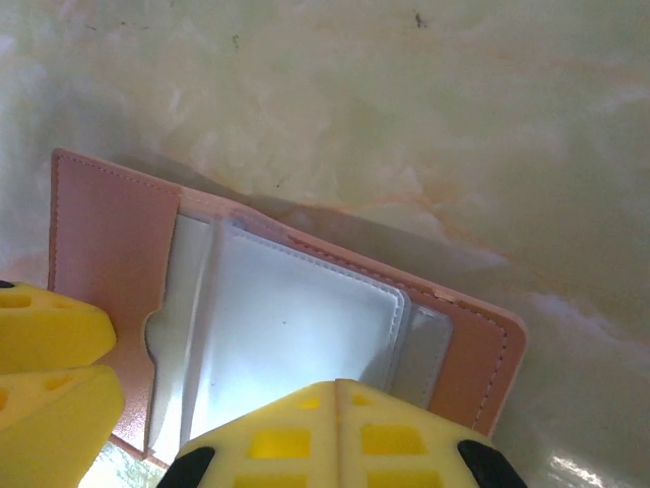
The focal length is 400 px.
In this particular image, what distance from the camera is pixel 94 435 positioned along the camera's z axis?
10.0 cm

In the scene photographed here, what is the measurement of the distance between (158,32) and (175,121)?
29 mm

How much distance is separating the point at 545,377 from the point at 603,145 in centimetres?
4.9

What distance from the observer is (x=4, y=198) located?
184 mm

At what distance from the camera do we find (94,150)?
148mm

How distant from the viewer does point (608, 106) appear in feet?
0.244

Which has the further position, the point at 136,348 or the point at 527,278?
the point at 136,348

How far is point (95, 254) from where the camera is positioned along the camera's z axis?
13.7 centimetres

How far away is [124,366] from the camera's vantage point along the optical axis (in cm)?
14.0

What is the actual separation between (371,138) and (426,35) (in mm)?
26

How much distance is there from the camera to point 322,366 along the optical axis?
103mm

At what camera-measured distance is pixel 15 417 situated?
0.270 feet

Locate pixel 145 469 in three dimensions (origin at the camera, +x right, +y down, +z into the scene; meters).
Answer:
(-0.074, 0.092, 0.160)

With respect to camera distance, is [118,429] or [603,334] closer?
[603,334]

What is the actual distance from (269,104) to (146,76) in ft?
0.169

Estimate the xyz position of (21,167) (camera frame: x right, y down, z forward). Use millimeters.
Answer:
(-135, -34, 173)

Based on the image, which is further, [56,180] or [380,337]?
[56,180]
